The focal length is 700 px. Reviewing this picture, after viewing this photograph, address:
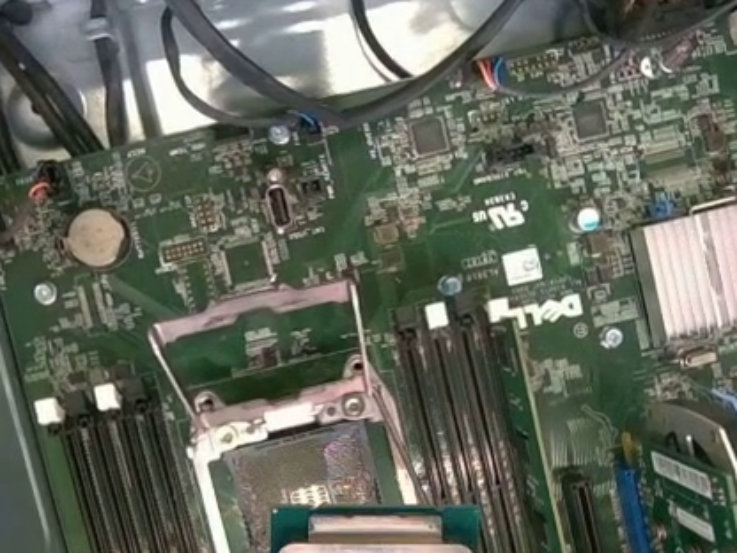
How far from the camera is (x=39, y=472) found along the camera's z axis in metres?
0.242

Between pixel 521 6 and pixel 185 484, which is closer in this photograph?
pixel 185 484

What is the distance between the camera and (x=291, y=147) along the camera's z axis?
0.836ft

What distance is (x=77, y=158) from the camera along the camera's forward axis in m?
0.249

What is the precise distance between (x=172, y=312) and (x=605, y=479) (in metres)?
0.172

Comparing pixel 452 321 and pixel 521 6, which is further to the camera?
pixel 521 6

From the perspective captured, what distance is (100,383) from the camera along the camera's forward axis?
0.247m

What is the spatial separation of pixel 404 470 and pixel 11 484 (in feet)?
0.447

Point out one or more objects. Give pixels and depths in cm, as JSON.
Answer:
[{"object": "green motherboard", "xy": [303, 190], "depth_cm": 25.0}]

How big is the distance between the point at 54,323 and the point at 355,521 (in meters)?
0.154

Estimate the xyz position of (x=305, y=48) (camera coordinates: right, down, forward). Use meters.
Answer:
(-0.024, -0.086, 0.270)

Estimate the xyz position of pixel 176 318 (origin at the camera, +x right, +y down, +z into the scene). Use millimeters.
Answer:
(-69, 15, 250)

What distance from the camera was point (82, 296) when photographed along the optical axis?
0.248 metres

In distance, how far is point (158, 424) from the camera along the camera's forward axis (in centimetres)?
24.7

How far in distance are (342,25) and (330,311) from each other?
109 mm

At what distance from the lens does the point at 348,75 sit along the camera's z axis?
0.270 meters

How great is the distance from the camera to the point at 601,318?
262mm
